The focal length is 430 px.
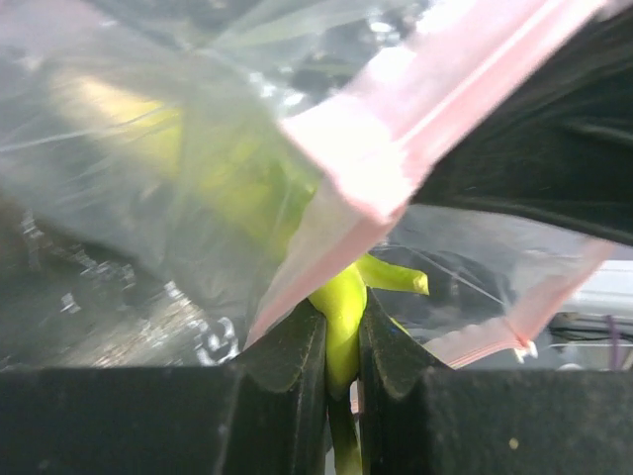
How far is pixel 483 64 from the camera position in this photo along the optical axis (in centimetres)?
7.3

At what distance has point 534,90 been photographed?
0.253 ft

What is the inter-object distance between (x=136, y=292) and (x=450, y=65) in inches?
14.43

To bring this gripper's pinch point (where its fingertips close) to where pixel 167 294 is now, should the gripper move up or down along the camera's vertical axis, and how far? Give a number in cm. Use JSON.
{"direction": "down", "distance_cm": 3.3}

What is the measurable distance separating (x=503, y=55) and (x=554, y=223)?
1.66 inches

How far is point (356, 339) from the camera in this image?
0.346ft

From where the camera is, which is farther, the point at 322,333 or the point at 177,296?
the point at 177,296

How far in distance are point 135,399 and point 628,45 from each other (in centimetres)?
8.8

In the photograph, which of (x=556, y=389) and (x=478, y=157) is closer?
(x=556, y=389)

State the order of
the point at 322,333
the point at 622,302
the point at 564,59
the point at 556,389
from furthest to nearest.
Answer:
the point at 622,302 > the point at 322,333 > the point at 564,59 > the point at 556,389

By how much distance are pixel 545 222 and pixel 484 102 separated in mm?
35

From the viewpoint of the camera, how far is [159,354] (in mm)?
393

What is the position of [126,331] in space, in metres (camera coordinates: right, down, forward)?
(-0.163, 0.081, 0.379)

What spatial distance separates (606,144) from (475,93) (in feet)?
0.106

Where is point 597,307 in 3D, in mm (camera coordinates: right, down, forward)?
(289, 71, 413)

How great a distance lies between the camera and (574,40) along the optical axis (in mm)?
75

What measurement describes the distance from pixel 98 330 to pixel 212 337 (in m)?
0.098

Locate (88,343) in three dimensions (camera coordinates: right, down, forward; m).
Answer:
(-0.187, 0.088, 0.364)

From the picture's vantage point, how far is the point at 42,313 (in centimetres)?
34.8

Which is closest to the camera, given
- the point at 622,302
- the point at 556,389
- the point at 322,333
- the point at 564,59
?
the point at 556,389

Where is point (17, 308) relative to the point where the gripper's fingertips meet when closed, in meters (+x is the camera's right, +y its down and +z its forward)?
(-0.236, 0.035, 0.191)

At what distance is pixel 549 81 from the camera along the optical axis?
0.249 feet

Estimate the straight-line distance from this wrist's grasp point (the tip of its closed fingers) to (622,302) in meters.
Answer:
0.379

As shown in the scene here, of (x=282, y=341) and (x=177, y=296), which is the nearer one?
(x=282, y=341)

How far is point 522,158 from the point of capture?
0.088m

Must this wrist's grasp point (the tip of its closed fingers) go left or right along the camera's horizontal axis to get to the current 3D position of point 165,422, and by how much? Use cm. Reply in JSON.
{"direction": "left", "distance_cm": 2.0}

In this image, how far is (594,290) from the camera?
15.98 inches
